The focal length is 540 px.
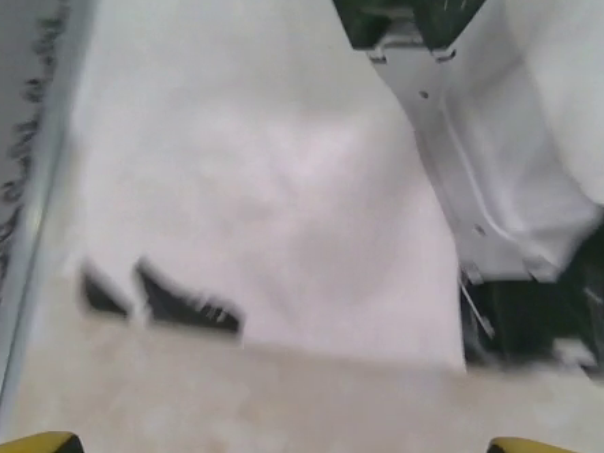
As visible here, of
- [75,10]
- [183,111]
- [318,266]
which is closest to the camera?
[318,266]

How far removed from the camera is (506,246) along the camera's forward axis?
17.3cm

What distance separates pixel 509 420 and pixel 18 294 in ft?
0.756

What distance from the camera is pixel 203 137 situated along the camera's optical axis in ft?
0.690

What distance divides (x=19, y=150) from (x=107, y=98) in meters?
0.076

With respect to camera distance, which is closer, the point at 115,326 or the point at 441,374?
the point at 441,374

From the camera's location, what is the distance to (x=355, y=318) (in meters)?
0.186

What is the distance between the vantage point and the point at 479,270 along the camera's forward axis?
173 millimetres

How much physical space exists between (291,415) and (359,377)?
0.108 ft

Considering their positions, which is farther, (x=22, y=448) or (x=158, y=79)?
(x=158, y=79)

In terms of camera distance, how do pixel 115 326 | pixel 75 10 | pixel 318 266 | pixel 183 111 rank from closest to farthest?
pixel 318 266 → pixel 183 111 → pixel 115 326 → pixel 75 10

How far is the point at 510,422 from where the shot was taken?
19.3 cm

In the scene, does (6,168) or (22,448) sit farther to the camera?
(6,168)

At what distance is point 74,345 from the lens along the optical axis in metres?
0.244

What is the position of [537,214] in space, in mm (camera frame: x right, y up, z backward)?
(76, 4, -177)

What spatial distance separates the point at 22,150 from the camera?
269mm

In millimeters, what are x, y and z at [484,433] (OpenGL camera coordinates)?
(67, -76, -195)

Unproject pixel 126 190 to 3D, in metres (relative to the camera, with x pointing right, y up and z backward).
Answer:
(-0.069, 0.014, -0.210)

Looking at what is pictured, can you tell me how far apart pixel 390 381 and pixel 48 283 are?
0.166m

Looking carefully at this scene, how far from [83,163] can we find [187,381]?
0.334 feet

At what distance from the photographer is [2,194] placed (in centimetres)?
27.4

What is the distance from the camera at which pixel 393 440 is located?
20.3cm

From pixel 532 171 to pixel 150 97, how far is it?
150 mm
